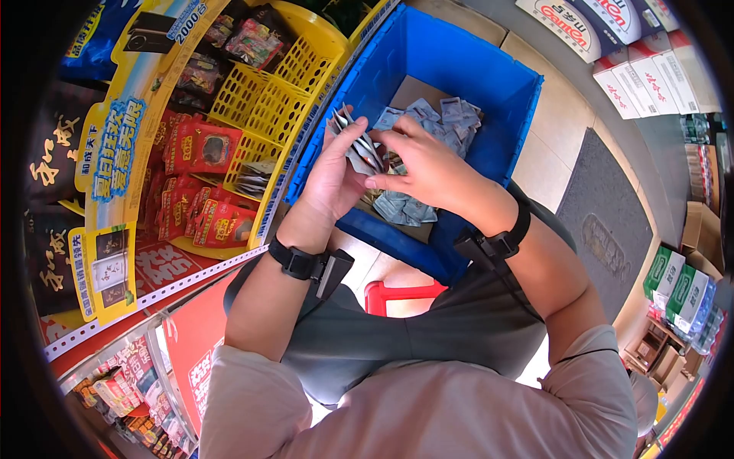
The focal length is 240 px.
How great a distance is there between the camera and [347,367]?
35.7cm

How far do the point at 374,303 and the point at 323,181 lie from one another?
0.577 m

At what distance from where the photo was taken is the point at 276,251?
274mm

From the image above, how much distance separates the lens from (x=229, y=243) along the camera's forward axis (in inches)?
20.64

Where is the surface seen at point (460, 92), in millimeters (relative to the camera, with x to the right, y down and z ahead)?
(280, -466, 701)

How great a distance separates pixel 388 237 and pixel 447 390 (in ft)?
1.660

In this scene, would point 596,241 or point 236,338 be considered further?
point 596,241

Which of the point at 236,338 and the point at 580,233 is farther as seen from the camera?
the point at 580,233

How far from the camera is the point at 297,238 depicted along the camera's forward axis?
272 mm

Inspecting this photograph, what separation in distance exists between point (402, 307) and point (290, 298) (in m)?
0.675

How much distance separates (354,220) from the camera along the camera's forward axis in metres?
0.677

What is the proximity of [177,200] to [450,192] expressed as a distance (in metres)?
0.576

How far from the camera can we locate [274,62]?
44.8cm

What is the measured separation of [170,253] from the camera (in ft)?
1.289

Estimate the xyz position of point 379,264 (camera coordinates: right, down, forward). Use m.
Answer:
(-0.008, 0.144, 0.851)

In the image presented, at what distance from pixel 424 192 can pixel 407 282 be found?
0.639 metres

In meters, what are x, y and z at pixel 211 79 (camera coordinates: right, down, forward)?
(-0.393, -0.336, 0.355)

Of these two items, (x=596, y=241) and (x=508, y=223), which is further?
(x=596, y=241)

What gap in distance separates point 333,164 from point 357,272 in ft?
2.123

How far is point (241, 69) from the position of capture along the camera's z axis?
42.8cm

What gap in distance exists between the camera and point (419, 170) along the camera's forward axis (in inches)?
10.39
